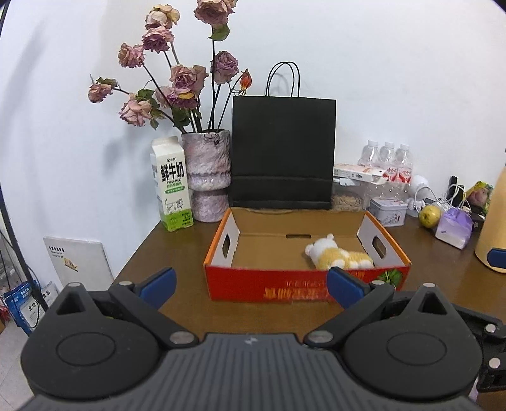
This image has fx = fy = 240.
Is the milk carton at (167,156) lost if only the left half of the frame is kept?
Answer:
no
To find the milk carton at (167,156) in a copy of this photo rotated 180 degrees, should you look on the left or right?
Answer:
right
